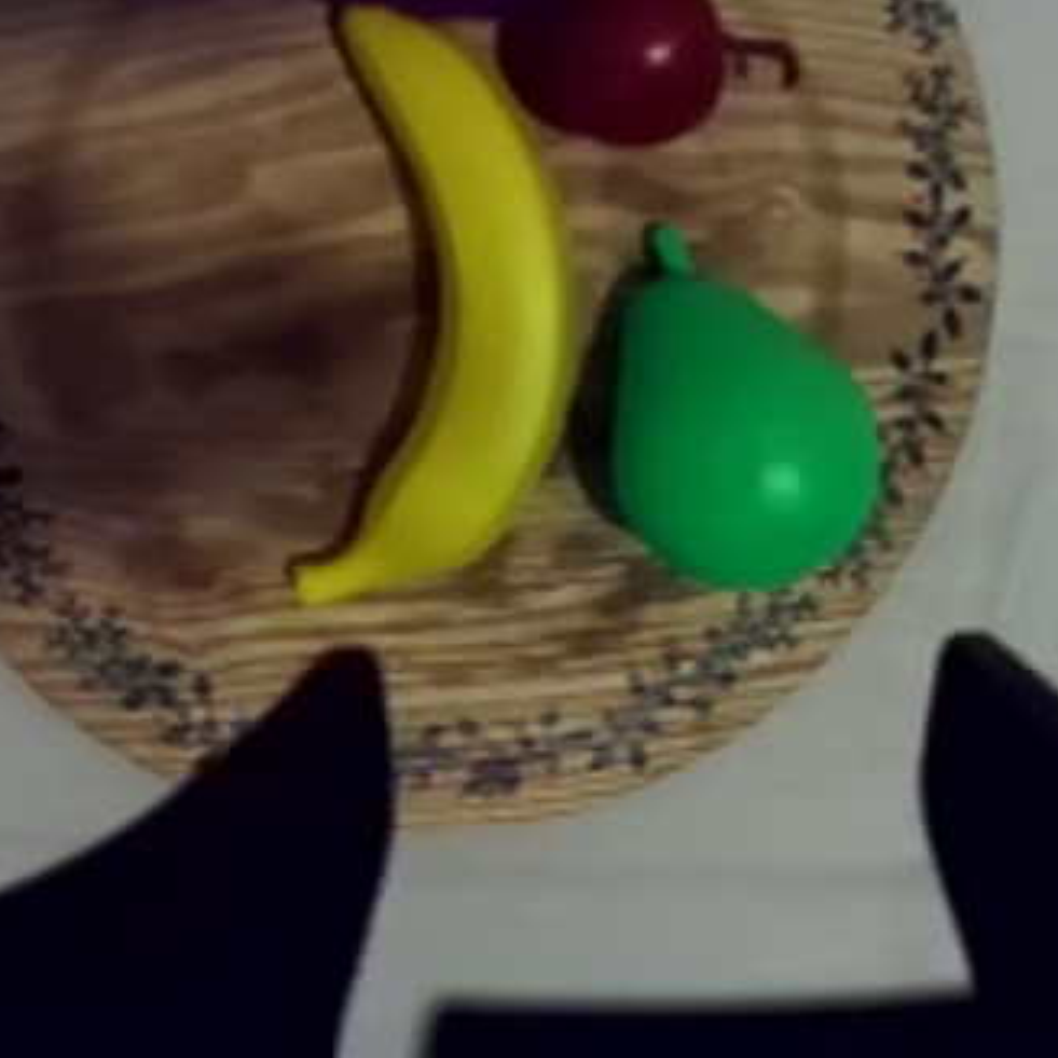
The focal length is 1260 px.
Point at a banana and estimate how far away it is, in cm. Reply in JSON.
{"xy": [461, 296], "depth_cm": 29.9}
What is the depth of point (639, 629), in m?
0.360
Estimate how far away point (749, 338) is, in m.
0.315
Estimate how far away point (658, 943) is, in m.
0.387
